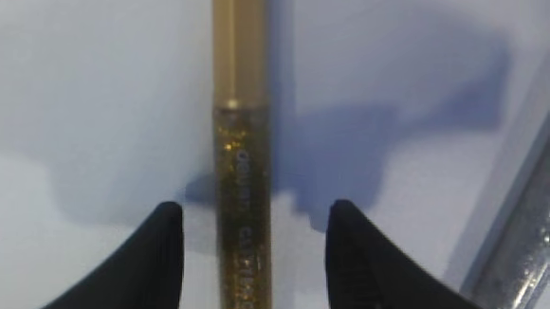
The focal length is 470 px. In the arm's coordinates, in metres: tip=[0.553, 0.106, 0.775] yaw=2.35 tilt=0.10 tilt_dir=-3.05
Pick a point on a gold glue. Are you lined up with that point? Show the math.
Gold glue: at (240, 183)
Going straight down, the gripper lands at: (255, 232)
Error right in the picture: about -0.004 m
Error up in the picture: about 0.014 m
Picture right, in the arm's axes = (cos(yaw), sin(yaw)) = (cos(2.35), sin(2.35)) = (-0.703, 0.711)
Picture up, in the arm's axes = (-sin(yaw), cos(yaw)) = (-0.711, -0.703)
Move = error right * picture right + error up * picture up = -0.004 * (-0.703, 0.711) + 0.014 * (-0.711, -0.703) = (-0.007, -0.013) m
Target = tip + move = (0.553, 0.106) + (-0.007, -0.013) = (0.546, 0.093) m
Distance to move = sqrt((-0.007)^2 + (-0.013)^2) = 0.015 m
Lined up (within 0.02 m)? 0.015 < 0.02, so yes
